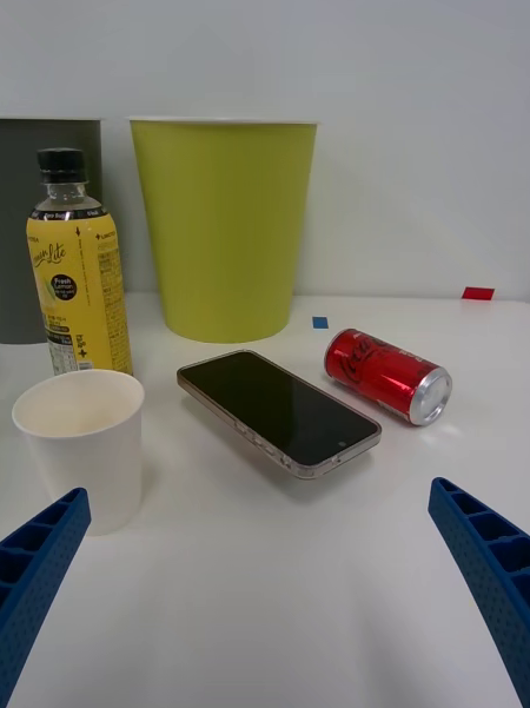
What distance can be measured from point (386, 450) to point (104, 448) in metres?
0.218

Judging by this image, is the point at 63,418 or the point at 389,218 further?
the point at 389,218

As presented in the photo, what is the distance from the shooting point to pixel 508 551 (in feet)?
0.374

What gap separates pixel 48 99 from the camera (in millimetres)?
555

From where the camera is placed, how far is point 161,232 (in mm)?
489

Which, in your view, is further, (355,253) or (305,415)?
(355,253)

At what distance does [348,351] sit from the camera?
0.420 metres

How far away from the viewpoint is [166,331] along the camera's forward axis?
0.556 meters

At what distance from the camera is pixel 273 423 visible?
0.324 metres

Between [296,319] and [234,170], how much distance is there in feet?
0.723

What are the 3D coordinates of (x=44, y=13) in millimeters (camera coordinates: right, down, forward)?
(-248, -383, 519)

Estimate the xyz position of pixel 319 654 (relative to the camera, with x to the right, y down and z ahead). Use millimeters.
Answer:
(26, 145, 218)

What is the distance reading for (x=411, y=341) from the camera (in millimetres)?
549

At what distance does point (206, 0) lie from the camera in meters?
0.517

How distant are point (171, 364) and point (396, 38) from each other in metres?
0.455

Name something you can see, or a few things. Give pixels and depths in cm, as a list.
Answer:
- red can [389,375]: 38.6 cm
- phone [280,411]: 33.8 cm
- white paper cup [84,444]: 23.7 cm

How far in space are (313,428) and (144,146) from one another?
323 millimetres

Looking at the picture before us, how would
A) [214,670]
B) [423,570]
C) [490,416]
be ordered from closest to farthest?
[214,670], [423,570], [490,416]
